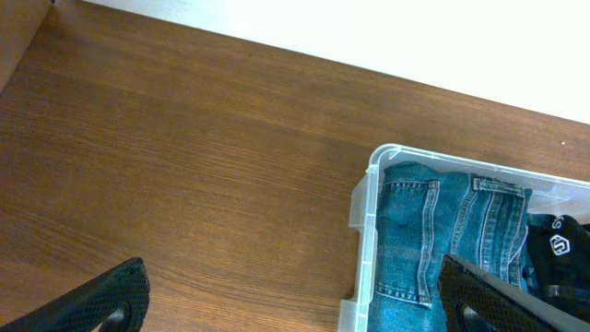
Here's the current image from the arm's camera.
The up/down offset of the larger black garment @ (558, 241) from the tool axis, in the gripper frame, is 16.9 centimetres down.
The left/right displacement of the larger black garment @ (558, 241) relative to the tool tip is 32.1 centimetres right.
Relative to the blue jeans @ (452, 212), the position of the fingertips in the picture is lower.
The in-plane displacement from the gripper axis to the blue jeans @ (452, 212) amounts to 18.7 centimetres right and 13.3 centimetres down.
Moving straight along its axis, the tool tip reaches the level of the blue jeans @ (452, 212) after 22.5 centimetres.
